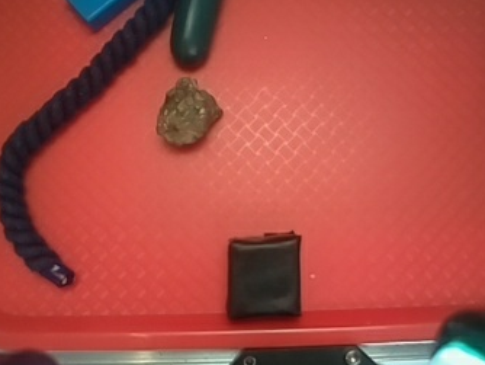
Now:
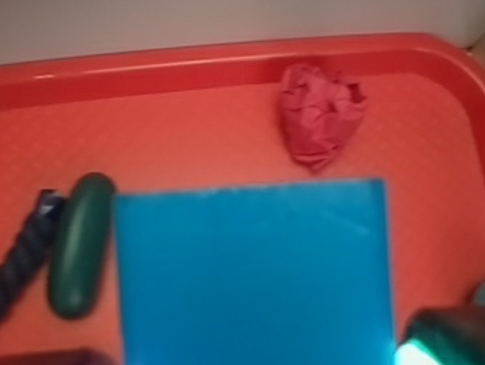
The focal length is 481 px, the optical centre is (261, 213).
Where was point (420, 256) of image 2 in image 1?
[477, 58]
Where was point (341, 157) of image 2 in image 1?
out of view
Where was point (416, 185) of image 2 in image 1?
[479, 0]
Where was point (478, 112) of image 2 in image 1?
out of view
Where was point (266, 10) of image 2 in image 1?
out of view
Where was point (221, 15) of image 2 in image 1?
out of view
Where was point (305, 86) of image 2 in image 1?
out of view
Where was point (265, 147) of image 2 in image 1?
out of view
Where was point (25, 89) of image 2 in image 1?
out of view
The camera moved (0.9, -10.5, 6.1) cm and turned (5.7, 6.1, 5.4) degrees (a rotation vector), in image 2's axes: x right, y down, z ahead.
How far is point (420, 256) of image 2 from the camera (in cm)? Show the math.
In image 1: (477, 58)
Lens distortion: too large to triangulate
Depth ~ 26.8 cm
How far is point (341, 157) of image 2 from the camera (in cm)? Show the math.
In image 1: out of view, so can't triangulate
Depth ~ 27.3 cm
